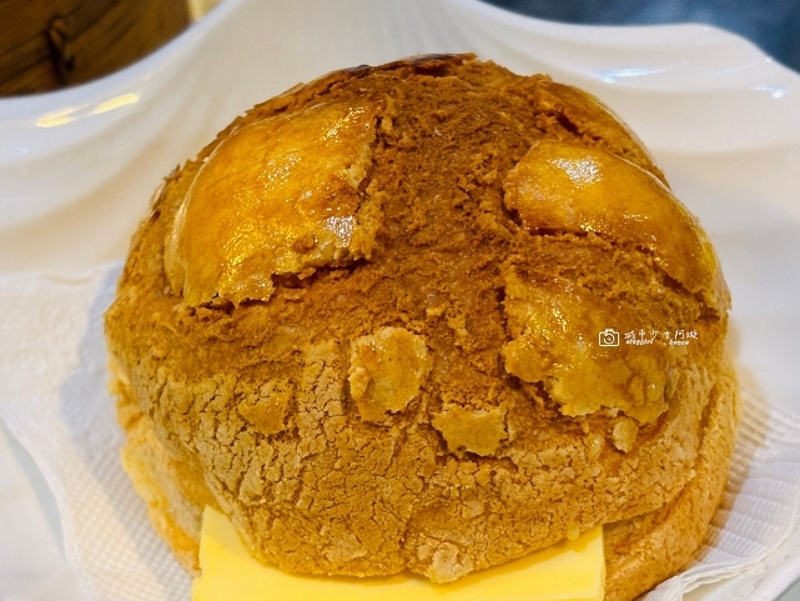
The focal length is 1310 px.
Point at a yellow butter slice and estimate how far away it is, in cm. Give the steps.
Pixel: (393, 594)
Edges: (191, 586), (603, 586)
Span in the image = 603 - 191 = 412 px
Physical span ≈ 6.5 cm
Depth = focal length · physical span / span in the image = 1310 · 6.5 / 412 = 20.7 cm
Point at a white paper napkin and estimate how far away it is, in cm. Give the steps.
Pixel: (154, 584)
Edges: (4, 421), (746, 590)
Span in the image = √((746 - 4)² + (590 - 421)²) = 761 px
Physical span ≈ 13.2 cm
Depth = focal length · physical span / span in the image = 1310 · 13.2 / 761 = 22.7 cm
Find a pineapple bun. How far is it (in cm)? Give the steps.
Pixel: (426, 340)
Edges: (116, 295), (735, 385)
Span in the image = √((735 - 116)² + (385 - 295)²) = 626 px
Physical span ≈ 9.9 cm
Depth = focal length · physical span / span in the image = 1310 · 9.9 / 626 = 20.7 cm
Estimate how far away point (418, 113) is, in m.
0.221
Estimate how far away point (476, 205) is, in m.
0.211
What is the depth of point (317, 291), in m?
0.204
